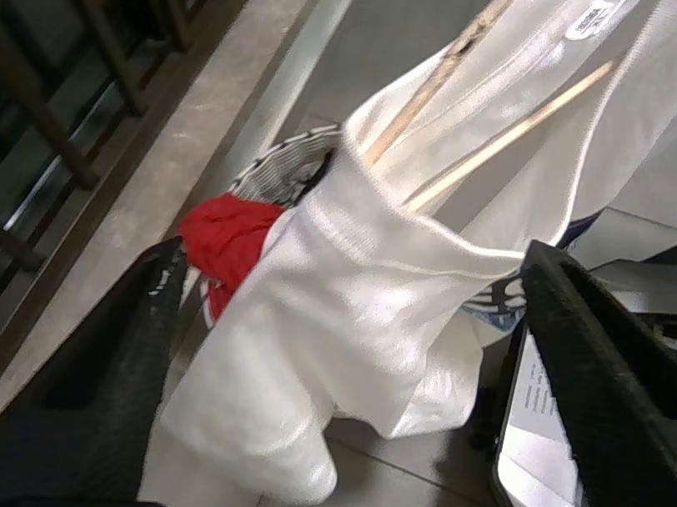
[request] what is distance of the spot at pixel (65, 142) to the camera
Use inches. No need to be exact.
[reply] 25
[request] Depth of the spot at pixel (219, 485) from the viewer (inches)? No need to be exact.
[reply] 32
[request] Tell me the distance from the viewpoint to the spot at pixel (174, 52). Use inches. No need to be exact.
[reply] 32
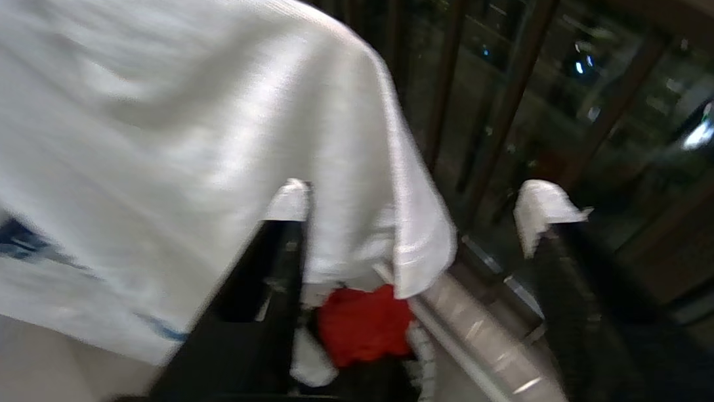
[request] what is distance of the spot at pixel (349, 359) to the camera
Use inches. No need to be exact.
[reply] 35
[request] Depth of the spot at pixel (476, 334) from the viewer (inches)? No need to be exact.
[reply] 37
[request] Tell me the distance from the viewpoint to the spot at pixel (364, 351). Use inches. No need to be exact.
[reply] 35
